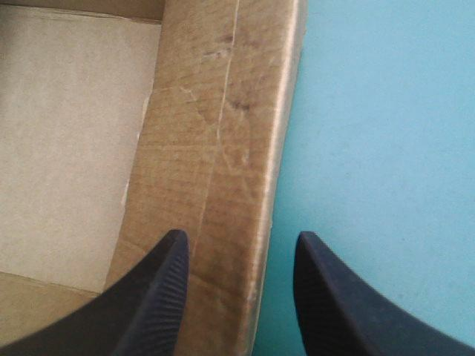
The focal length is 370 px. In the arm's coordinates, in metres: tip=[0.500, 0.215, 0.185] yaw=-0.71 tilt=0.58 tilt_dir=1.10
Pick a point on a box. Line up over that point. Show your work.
Box: pixel (223, 148)
Going straight down, the gripper lands at: (240, 257)
Error right in the picture ≈ -0.008 m
Error up in the picture ≈ 0.038 m
Picture right, in the arm's axes = (cos(yaw), sin(yaw)) = (cos(-0.71), sin(-0.71)) = (0.758, -0.652)
Picture up, in the arm's axes = (-sin(yaw), cos(yaw)) = (0.652, 0.758)
Move = error right × picture right + error up × picture up = -0.008 × (0.758, -0.652) + 0.038 × (0.652, 0.758) = (0.019, 0.034) m
New position = tip + move = (0.500, 0.215) + (0.019, 0.034) = (0.519, 0.249) m
Distance to move = √(0.019² + 0.034²) = 0.039 m
Lined up already (within 0.02 m)? 0.039 ≥ 0.02, so no
